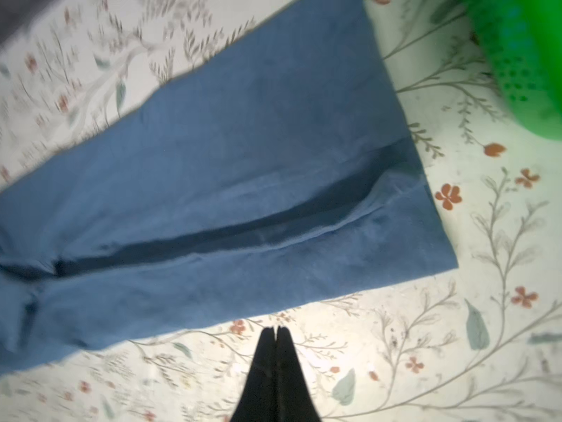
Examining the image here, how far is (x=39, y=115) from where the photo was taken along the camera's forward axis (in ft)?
0.963

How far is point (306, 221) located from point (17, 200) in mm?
399

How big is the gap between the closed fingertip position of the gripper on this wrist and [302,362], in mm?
145

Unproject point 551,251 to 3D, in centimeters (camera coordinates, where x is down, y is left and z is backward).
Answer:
(2.5, -17.8, -16.0)

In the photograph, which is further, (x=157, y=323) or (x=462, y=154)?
(x=157, y=323)

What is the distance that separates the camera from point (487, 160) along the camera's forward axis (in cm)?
16.6

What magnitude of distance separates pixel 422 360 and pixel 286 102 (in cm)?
22.3

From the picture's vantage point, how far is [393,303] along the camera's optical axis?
0.190m

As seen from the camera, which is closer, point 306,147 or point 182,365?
point 306,147

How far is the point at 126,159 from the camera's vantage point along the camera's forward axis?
256 millimetres

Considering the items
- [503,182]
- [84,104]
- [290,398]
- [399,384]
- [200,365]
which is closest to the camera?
[290,398]

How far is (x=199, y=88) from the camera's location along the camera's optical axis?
0.226 meters

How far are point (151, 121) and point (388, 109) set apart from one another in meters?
0.227

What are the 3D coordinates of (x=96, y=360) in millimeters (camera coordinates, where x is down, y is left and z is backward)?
(172, 229, -292)

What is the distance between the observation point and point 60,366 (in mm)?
313

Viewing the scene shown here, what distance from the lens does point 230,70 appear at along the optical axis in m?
0.215

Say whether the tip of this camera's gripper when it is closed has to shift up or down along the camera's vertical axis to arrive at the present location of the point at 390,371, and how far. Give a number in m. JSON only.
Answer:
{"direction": "down", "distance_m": 0.073}

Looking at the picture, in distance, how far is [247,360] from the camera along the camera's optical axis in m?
0.231

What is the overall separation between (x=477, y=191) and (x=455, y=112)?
5.5cm

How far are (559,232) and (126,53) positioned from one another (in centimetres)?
39.8

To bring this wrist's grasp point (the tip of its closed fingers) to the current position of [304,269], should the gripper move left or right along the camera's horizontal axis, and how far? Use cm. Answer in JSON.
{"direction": "right", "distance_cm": 2.2}

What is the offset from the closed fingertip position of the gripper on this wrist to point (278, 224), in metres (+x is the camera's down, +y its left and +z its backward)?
(-0.037, 0.000, -0.114)

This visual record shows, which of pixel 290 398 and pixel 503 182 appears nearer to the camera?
pixel 290 398

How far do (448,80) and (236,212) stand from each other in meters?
0.191

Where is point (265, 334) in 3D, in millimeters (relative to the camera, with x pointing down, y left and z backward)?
(42, 6, -87)

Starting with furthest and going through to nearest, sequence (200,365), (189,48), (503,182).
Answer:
(200,365), (189,48), (503,182)

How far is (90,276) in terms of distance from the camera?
10.83 inches
